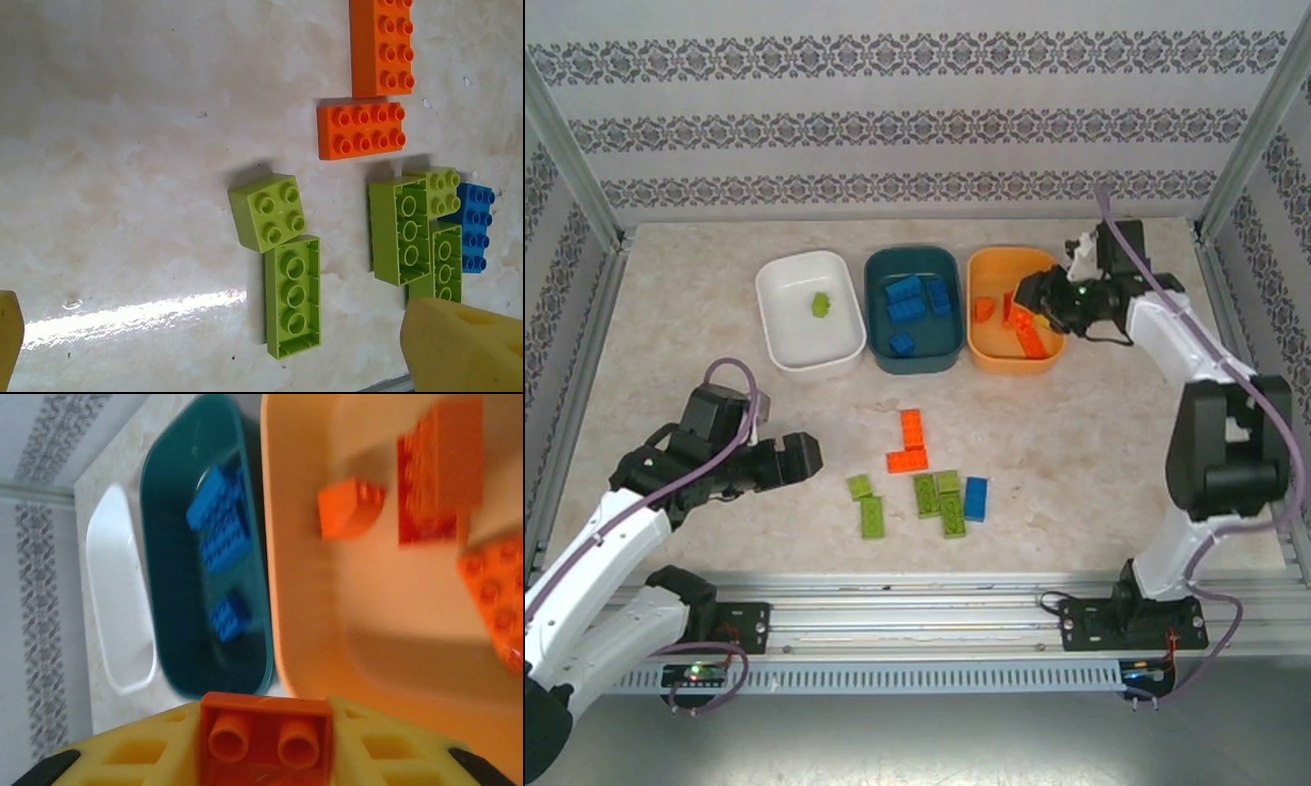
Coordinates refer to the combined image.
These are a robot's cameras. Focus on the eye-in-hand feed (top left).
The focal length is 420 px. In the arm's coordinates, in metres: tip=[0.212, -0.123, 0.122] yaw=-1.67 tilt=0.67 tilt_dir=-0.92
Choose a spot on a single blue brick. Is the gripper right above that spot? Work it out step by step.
Single blue brick: at (475, 227)
Spot straight below the gripper: (90, 233)
Gap right in the image: about 0.265 m
Gap up in the image: about -0.017 m
Image right, in the arm's axes = (cos(yaw), sin(yaw)) = (cos(-1.67), sin(-1.67)) = (-0.099, -0.995)
Image up, in the arm's axes = (-sin(yaw), cos(yaw)) = (0.995, -0.099)
Move = gap right * image right + gap up * image up = 0.265 * (-0.099, -0.995) + (-0.017) * (0.995, -0.099) = (-0.043, -0.262) m
Goal = tip + move = (0.212, -0.123) + (-0.043, -0.262) = (0.169, -0.385) m
Length of the move = sqrt((-0.043)^2 + (-0.262)^2) = 0.266 m
Lined up (within 0.02 m)? 0.266 >= 0.02, so no
